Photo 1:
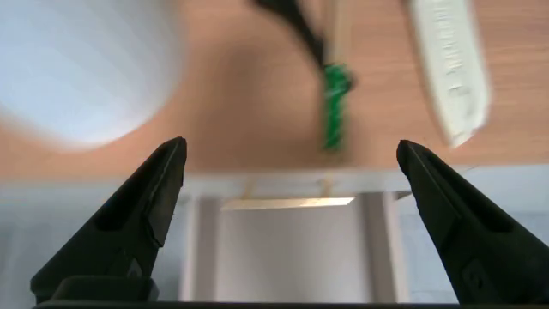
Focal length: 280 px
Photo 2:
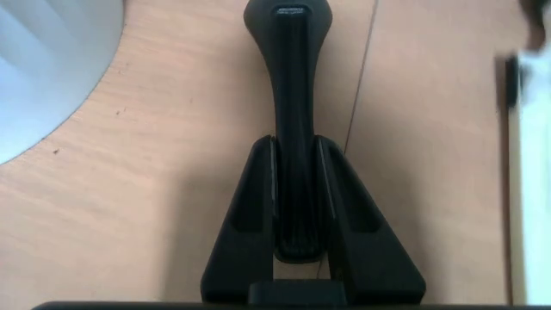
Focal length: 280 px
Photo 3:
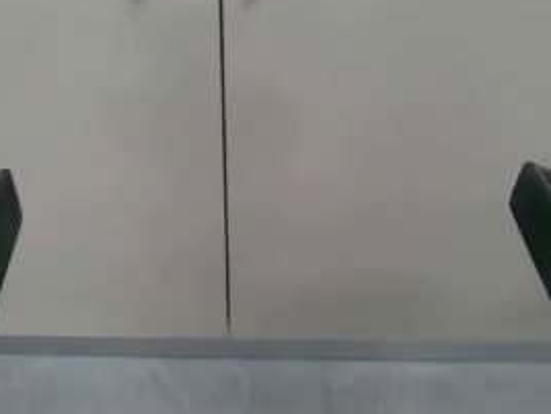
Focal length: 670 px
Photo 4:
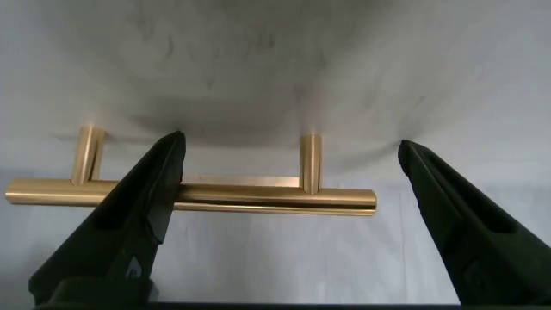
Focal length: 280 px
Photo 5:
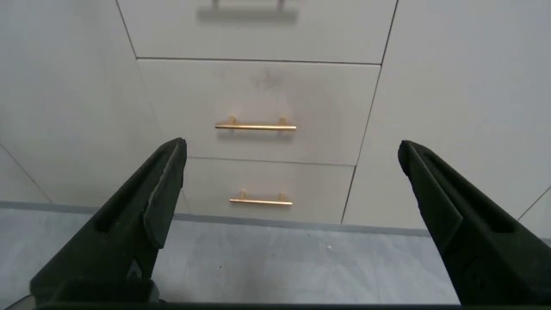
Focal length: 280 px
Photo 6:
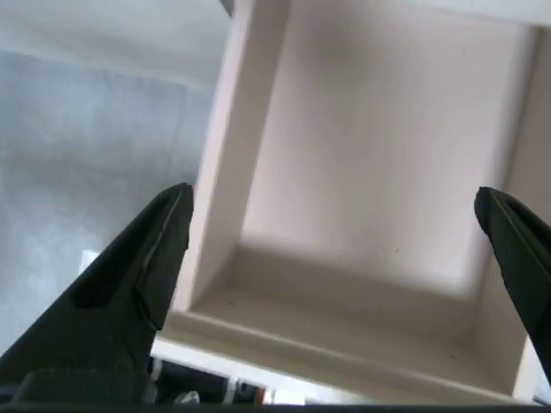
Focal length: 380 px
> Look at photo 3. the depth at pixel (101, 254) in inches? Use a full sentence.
Measured from the camera, pixel (101, 254) is 25.1 inches away.
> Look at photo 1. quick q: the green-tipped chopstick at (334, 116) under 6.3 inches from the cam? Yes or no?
No.
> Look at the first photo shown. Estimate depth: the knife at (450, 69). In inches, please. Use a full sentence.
The knife at (450, 69) appears at a camera distance of 9.3 inches.
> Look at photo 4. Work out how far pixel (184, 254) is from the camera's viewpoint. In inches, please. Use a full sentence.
The distance from the camera to pixel (184, 254) comes out to 19.0 inches.
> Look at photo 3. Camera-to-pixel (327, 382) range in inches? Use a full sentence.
From the lens, pixel (327, 382) is about 32.2 inches away.
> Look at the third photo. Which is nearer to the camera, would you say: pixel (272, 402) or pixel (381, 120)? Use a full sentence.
Of the two, pixel (272, 402) and pixel (381, 120), the one nearest the camera is pixel (381, 120).
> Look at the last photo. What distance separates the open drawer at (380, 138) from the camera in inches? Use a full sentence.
The z-distance from the camera to the open drawer at (380, 138) is 18.6 inches.
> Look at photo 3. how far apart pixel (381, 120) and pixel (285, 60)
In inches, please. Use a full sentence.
Pixel (381, 120) and pixel (285, 60) sit about 3.8 inches from each other.
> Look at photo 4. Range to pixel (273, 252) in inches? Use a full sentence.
Pixel (273, 252) is at a depth of 19.1 inches.
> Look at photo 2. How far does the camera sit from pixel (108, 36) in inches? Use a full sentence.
Pixel (108, 36) is at a depth of 6.2 inches.
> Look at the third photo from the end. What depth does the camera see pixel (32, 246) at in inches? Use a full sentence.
The distance between the lens and pixel (32, 246) is 18.9 inches.
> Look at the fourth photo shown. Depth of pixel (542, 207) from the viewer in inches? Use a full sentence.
From the look of it, pixel (542, 207) is 19.8 inches from the camera.
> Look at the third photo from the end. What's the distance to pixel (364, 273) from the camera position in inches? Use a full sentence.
Measured from the camera, pixel (364, 273) is 18.9 inches away.
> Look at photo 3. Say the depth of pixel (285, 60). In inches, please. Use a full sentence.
The distance from the camera to pixel (285, 60) is 19.9 inches.
